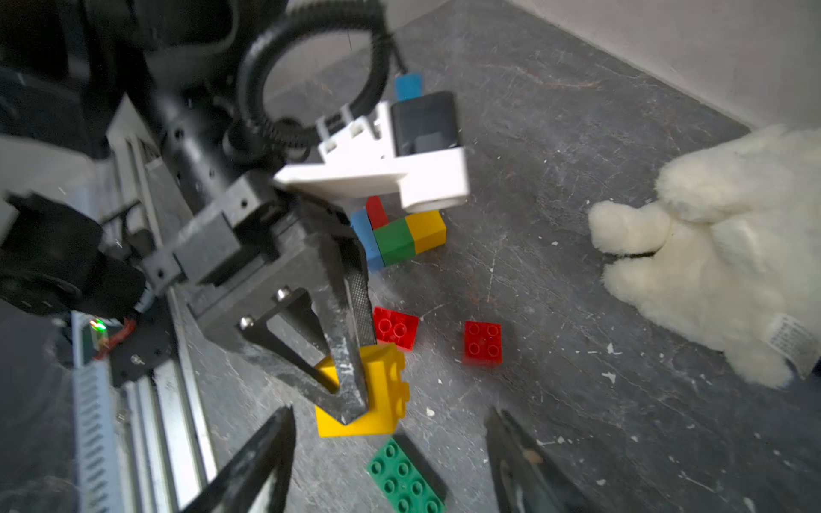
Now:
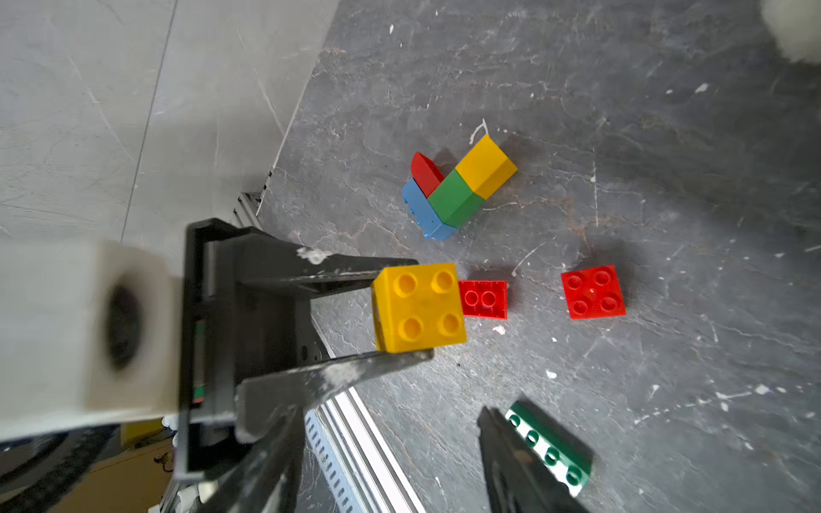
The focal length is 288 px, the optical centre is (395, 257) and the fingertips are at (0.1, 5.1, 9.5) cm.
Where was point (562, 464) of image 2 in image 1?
[425, 496]
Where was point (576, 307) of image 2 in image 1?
[471, 347]
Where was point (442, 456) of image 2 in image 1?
[293, 495]
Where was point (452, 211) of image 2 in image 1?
[391, 249]
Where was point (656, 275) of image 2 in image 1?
[516, 347]
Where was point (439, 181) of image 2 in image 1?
[386, 222]
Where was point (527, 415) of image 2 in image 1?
[402, 448]
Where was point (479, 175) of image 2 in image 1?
[421, 231]
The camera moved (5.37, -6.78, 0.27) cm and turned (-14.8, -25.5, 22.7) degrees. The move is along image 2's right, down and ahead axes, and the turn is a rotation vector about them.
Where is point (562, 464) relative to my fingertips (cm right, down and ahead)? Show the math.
Same point in image 1: (425, 496)
Lens distortion: small
Without the rotation = (425, 496) rotated by (14.8, 25.5, -22.7) degrees = (638, 372)
Shift in y = 372 - 464 = -92 px
Pixels from centre = 372 - 257 = 115 px
Depth = (focal length * move down - pixels from centre * move ahead) / shift = (288 * (-6.78) - 115 * 0.27) / (-92) = (-1952.64 - 31.05) / (-92) = -1983.69 / (-92) = 21.6 cm
Right of the camera: about 12.6 cm
Down from the camera: about 14.6 cm
Offset = (right, down, depth) - fingertips = (12.6, 14.6, 21.6) - (0.1, 5.1, 9.5) = (12.5, 9.5, 12.1) cm
Between the fingers? no
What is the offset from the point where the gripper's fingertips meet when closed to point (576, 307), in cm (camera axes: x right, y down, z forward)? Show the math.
Same point in image 1: (471, 347)
Lens distortion: small
Without the rotation = (471, 347) rotated by (14.8, 25.5, -22.7) degrees = (653, 210)
Shift in y = 210 - 307 = -97 px
Pixels from centre = 210 - 257 = -47 px
Depth = (focal length * move down - pixels from centre * move ahead) / shift = (288 * (-6.78) - (-47) * 0.27) / (-97) = (-1952.64 - (-12.69)) / (-97) = -1939.95 / (-97) = 20.0 cm
Right of the camera: about 12.6 cm
Down from the camera: about 3.3 cm
Offset = (right, down, depth) - fingertips = (12.6, 3.3, 20.0) - (0.1, 5.1, 9.5) = (12.5, -1.8, 10.5) cm
Between the fingers? no
